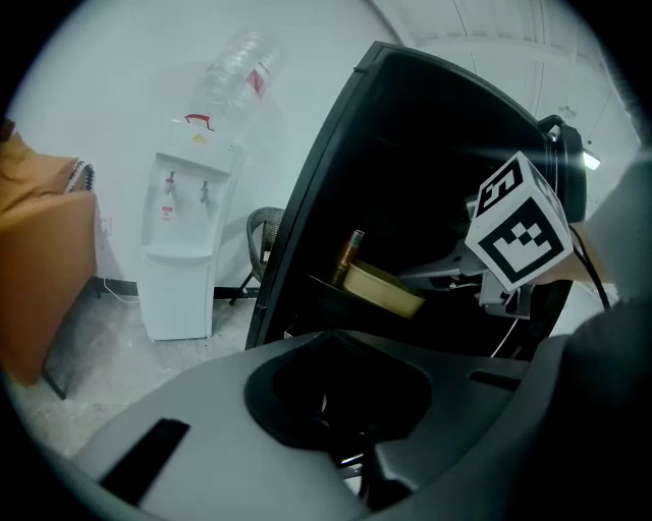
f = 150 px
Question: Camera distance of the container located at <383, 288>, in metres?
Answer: ~0.250 m

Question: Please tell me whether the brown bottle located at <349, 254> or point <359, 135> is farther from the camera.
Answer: The brown bottle located at <349, 254>

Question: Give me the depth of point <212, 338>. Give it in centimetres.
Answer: ~60.8 cm

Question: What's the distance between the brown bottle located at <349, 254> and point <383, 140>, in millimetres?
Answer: ~264 mm

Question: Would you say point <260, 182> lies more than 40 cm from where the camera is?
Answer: Yes

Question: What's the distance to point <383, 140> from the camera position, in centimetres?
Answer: ~22.4 cm

